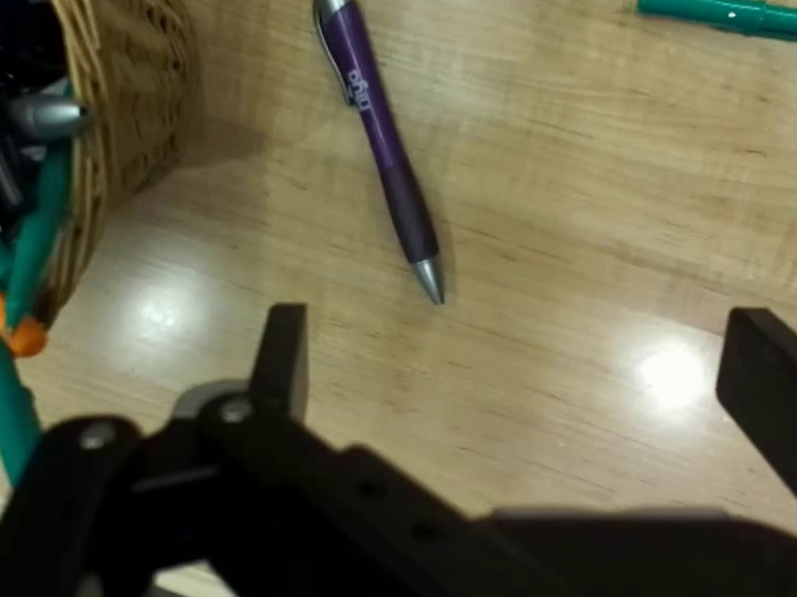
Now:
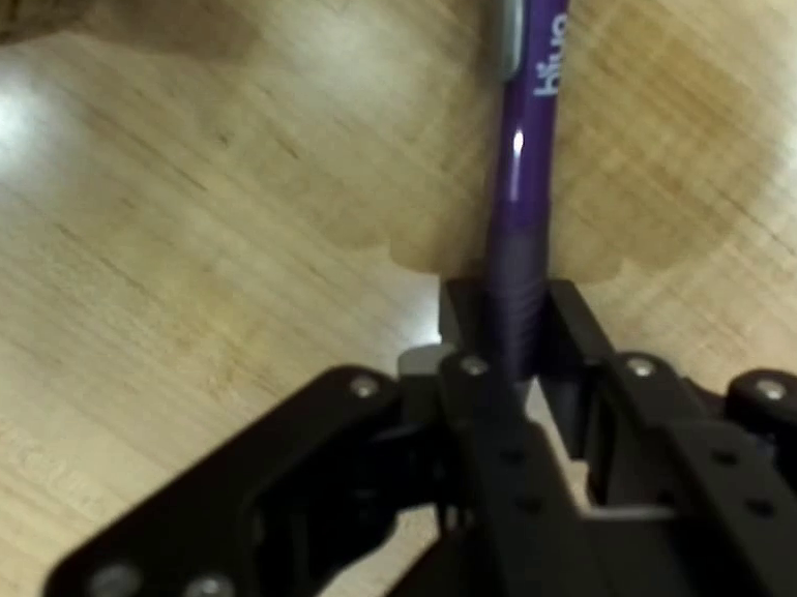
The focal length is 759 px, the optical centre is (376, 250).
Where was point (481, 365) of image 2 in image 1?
on the gripper
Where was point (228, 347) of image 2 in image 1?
[310, 307]
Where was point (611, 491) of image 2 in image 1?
on the gripper
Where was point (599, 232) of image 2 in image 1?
[476, 166]
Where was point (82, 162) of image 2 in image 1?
[204, 233]
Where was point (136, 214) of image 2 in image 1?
[238, 250]
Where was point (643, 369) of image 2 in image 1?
on the gripper
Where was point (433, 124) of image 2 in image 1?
[365, 145]
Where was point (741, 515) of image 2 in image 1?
on the gripper
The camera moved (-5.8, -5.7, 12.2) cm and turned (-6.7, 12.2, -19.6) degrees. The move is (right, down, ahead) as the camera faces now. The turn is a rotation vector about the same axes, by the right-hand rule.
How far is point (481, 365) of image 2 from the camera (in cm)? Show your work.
Same point in image 1: it moves with the camera, so can't triangulate
Estimated depth ≈ 12.6 cm
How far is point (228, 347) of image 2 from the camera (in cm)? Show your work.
Same point in image 1: (310, 307)
Lens distortion: small
Corrected for the turn = (310, 307) rotated by (6.7, -12.2, 19.6) degrees = (144, 165)
Shift in y = 165 − 347 = -182 px
Pixels from centre = 165 − 250 = -85 px
Depth = (focal length × move down − pixels from centre × move ahead) ÷ shift = (759 × (-5.7) − (-85) × 12.2) ÷ (-182) = (-4326.3 − (-1037)) ÷ (-182) = -3289.3 ÷ (-182) = 18.1 cm
